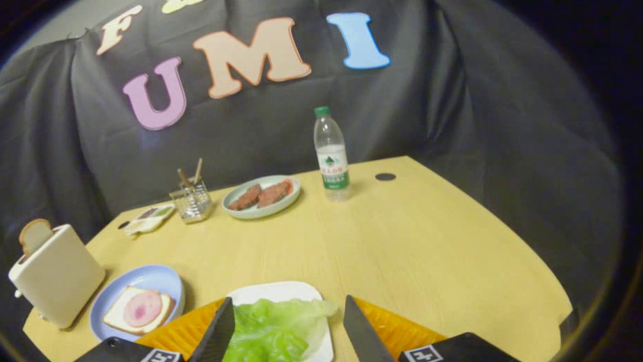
Q: How far is the spot at column 257, row 73 from me, looking through this camera? Use a full sentence.
A: The distance from the camera to the spot at column 257, row 73 is 28.4 inches.
Q: Compute the depth of the spot at column 266, row 276 in camera coordinates. Use a full sentence.
A: The spot at column 266, row 276 appears at a camera distance of 12.4 inches.
Q: i need the depth for the spot at column 414, row 112
Use a full sentence.
A: The image puts the spot at column 414, row 112 at a depth of 30.1 inches.
Q: in the picture how much farther away the spot at column 472, row 168 is than the spot at column 218, row 308
Use a full sentence.
A: The front-to-back separation from the spot at column 218, row 308 back to the spot at column 472, row 168 is 26.8 inches.
